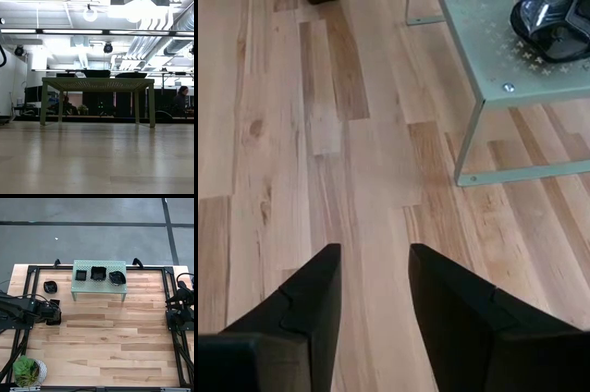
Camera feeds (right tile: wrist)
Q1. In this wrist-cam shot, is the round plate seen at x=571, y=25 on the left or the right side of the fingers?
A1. right

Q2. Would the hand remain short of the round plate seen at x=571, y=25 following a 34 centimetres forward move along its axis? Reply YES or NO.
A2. NO

